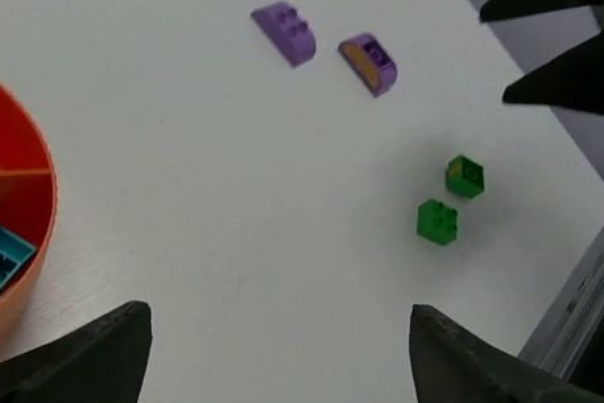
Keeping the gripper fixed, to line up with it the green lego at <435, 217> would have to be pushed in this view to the left.
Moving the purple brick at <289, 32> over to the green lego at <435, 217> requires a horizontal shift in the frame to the right.
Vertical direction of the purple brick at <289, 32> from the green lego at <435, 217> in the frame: up
